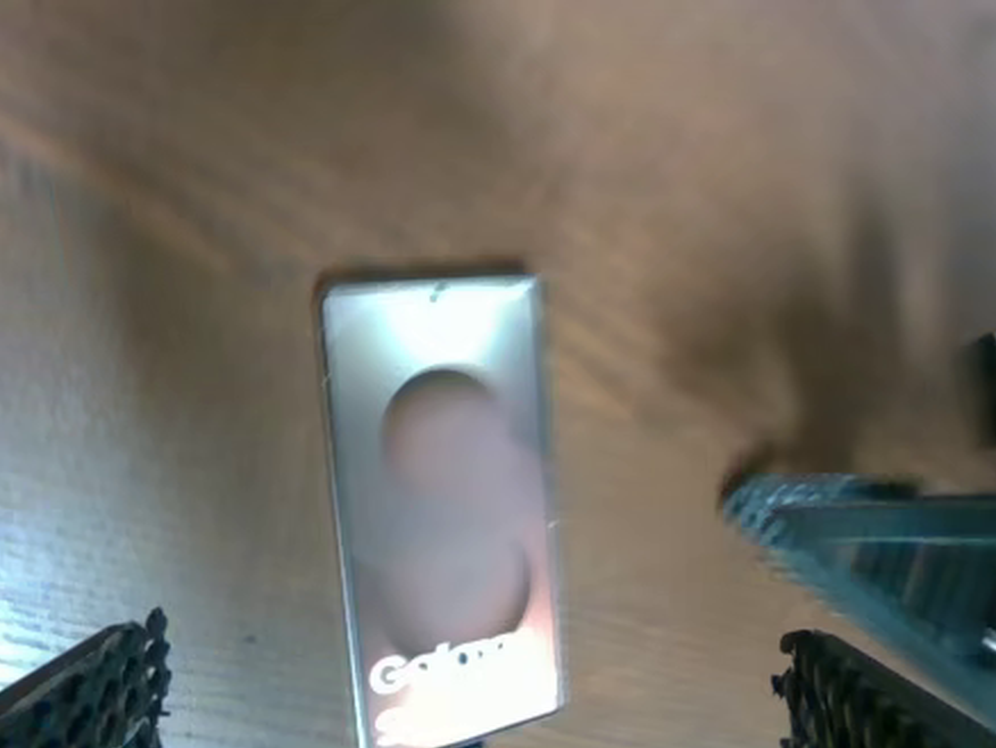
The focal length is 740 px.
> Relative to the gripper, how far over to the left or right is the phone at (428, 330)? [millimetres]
Left: 20 mm.
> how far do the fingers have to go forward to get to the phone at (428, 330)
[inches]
6.2 in.
